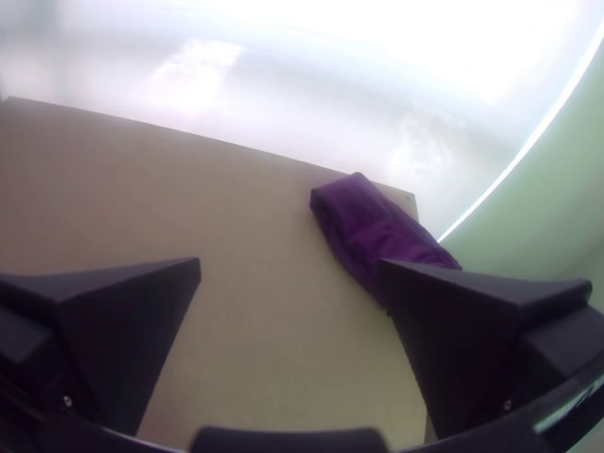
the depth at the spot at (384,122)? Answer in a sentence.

The spot at (384,122) is at a depth of 0.612 m.

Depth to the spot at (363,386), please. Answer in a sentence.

In camera coordinates, the spot at (363,386) has a depth of 0.371 m.

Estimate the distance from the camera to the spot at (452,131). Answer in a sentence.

Relative to the camera, the spot at (452,131) sits at a depth of 0.595 m.

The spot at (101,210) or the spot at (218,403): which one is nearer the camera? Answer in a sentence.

Of the spot at (101,210) and the spot at (218,403), nearest the camera position is the spot at (218,403).

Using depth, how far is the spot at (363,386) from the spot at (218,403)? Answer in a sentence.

The Euclidean distance from the spot at (363,386) to the spot at (218,403) measures 0.203 m.

